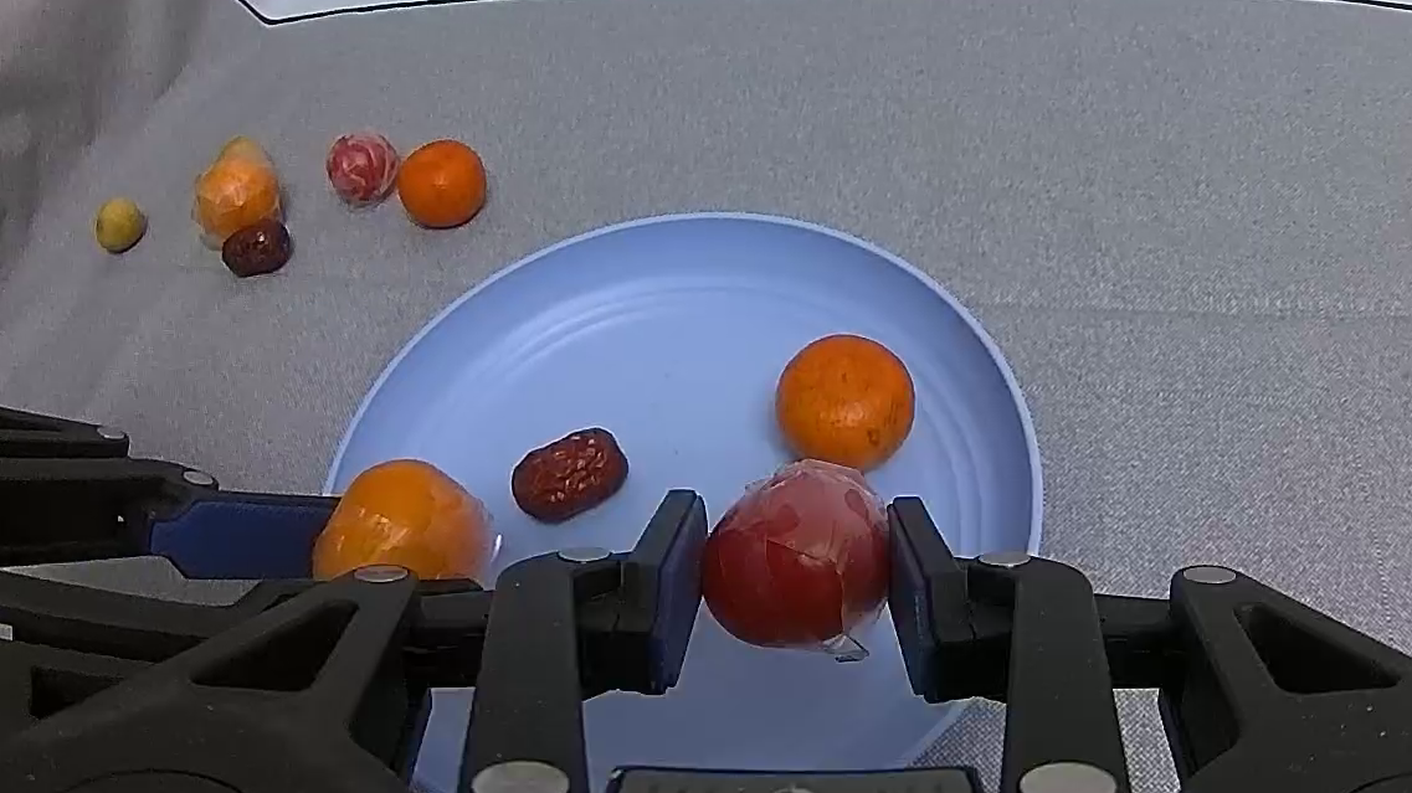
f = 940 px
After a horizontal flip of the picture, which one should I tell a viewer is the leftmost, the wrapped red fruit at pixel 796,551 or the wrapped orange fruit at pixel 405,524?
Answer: The wrapped red fruit
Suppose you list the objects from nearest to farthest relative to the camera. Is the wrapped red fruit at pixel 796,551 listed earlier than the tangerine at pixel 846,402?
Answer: Yes
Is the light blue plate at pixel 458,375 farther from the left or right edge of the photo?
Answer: Right
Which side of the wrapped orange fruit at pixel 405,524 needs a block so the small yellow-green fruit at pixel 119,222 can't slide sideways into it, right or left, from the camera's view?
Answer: Left
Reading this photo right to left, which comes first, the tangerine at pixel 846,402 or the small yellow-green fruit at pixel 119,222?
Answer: The tangerine
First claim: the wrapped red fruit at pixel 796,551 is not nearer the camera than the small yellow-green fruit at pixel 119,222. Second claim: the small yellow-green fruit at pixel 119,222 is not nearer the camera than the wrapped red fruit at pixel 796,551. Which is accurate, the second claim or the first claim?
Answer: The second claim
